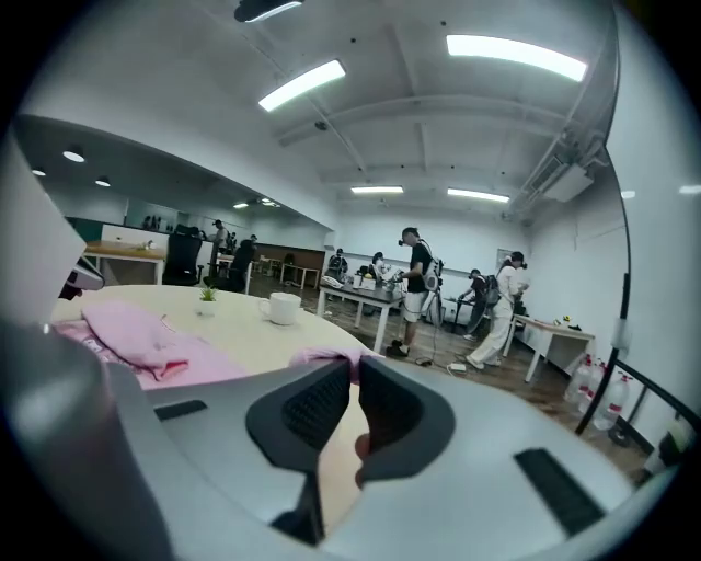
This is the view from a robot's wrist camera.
Note to self: check how much farther the spot at 425,171 is from the camera than the spot at 378,141.

0.42 metres.

Range to the white cup at 286,307?

0.50 metres.

What's the straight distance from the spot at 393,174 over to the white cup at 286,307?

3.88 metres.

Is the spot at 331,169 set back farther from the camera than the spot at 416,293?

Yes.

Based on this photo, what's the distance between the spot at 416,293 and the spot at 425,171?

2.81 metres.

By how much does the camera's distance to the spot at 409,197 exceed its distance to the spot at 393,174?

0.77 metres.

Tell me how far it is between the spot at 409,197 and the spot at 378,141.

1.85 metres.

Distance between the spot at 492,159 and the spot at 331,169 please

3.65 metres.

